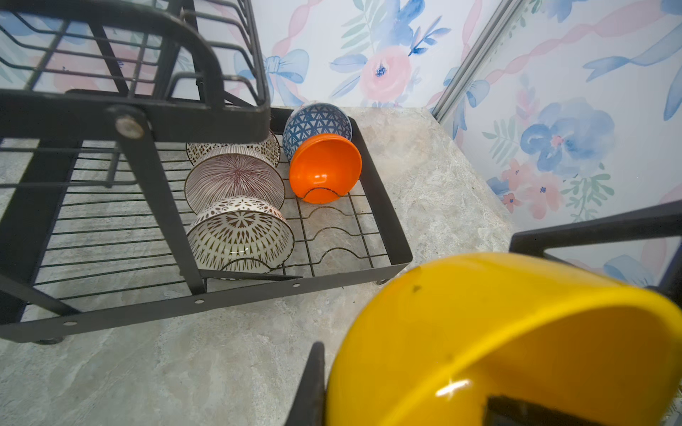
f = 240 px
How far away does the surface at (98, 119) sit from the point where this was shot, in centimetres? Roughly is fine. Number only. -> 9
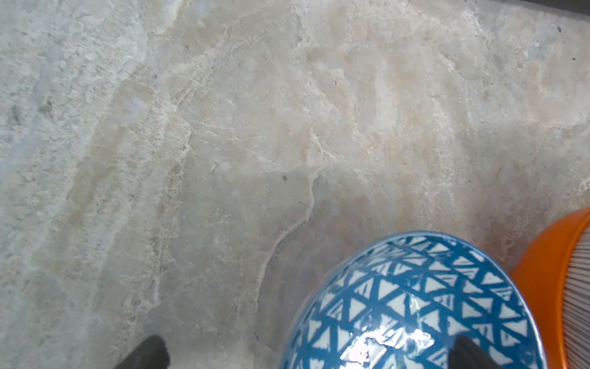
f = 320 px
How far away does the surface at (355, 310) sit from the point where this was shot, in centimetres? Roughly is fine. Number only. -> 16
